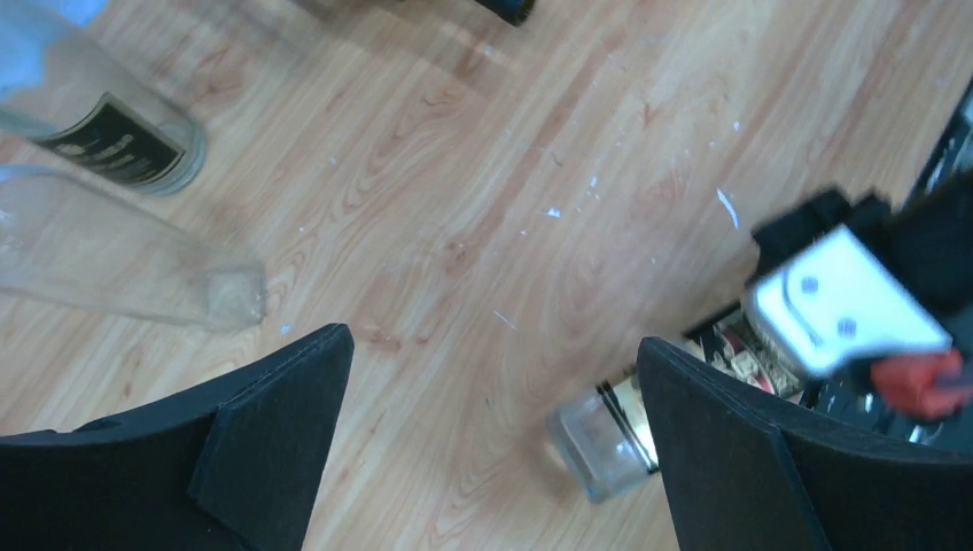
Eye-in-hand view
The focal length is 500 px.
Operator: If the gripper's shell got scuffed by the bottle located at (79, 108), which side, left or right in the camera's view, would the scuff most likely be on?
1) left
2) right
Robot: 1
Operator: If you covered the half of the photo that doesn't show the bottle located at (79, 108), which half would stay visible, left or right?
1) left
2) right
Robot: 1
